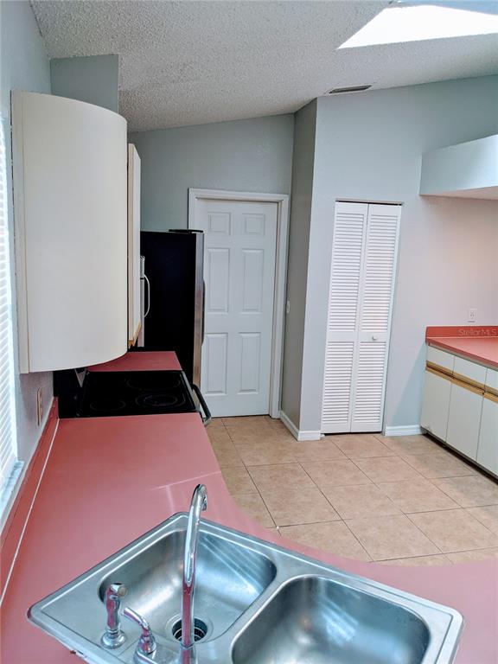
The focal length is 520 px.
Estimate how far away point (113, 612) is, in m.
1.025
